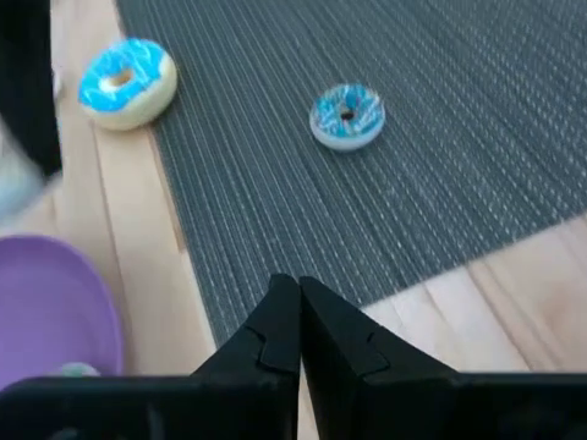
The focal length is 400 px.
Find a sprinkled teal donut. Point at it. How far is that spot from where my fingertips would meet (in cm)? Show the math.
Where the fingertips would meet: pixel (301, 290), depth ≈ 10.9 cm
Sprinkled teal donut: pixel (346, 114), depth ≈ 26.8 cm
Ahead = object depth - fingertip depth = 26.8 - 10.9 = 15.9 cm
Right of the fingertips ≈ 4.6 cm
Down from the fingertips ≈ -9.2 cm
Total distance = √(ahead² + right² + down²) = √(15.9² + 4.6² + (-9.2)²) = 18.9 cm
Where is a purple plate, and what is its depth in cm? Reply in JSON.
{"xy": [9, 313], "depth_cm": 26.6}
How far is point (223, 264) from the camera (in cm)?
25.0
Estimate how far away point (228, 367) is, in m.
0.060
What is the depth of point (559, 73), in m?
0.256
